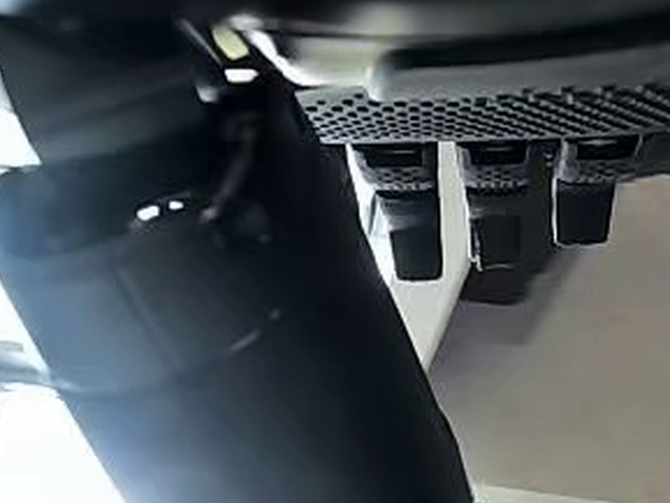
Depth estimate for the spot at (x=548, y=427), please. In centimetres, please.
80.3 centimeters
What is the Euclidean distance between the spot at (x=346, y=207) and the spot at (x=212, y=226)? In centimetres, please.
1.4 centimeters
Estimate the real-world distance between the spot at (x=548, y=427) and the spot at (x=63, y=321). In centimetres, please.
81.6 centimeters
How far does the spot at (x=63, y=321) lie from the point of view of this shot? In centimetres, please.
6.5 centimeters
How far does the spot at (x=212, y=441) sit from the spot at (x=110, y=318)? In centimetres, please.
1.5 centimeters
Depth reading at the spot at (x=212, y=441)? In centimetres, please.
6.8 centimeters
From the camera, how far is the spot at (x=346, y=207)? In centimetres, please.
7.0 centimeters
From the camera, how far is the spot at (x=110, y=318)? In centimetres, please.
6.4 centimeters
